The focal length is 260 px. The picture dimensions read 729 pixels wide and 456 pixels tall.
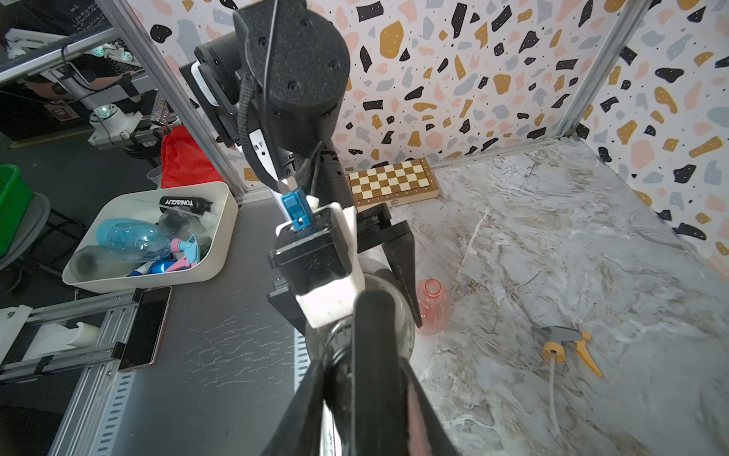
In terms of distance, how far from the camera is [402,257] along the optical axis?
0.195 metres

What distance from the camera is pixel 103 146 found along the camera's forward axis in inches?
39.44

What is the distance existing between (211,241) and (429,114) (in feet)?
2.155

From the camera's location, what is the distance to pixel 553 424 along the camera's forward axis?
0.406 metres

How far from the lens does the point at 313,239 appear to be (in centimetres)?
11.1

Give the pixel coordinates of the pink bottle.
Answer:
(431, 306)

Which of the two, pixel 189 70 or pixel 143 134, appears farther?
pixel 143 134

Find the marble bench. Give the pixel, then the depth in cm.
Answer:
[552, 237], 58.2 cm

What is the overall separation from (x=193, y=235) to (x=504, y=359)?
2.319ft

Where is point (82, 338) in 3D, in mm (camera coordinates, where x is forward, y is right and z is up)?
(565, -615, -232)

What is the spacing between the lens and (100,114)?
94.6 centimetres

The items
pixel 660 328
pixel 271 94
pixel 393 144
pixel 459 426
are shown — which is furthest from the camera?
pixel 393 144

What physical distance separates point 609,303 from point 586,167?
36.4 centimetres

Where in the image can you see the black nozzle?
(373, 327)

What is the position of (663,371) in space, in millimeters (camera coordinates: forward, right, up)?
(427, 508, -227)

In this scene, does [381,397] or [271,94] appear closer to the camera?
[381,397]

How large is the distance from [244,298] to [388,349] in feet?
1.924

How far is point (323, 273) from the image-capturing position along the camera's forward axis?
0.387 feet

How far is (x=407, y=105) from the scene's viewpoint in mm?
676

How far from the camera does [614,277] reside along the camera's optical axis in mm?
519
